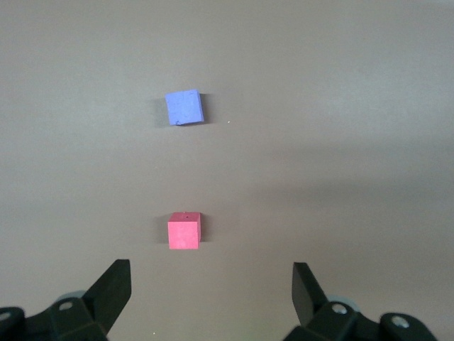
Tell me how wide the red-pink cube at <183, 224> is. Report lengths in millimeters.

65

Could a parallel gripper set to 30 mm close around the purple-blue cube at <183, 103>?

nope

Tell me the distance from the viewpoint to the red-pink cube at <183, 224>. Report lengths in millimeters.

556

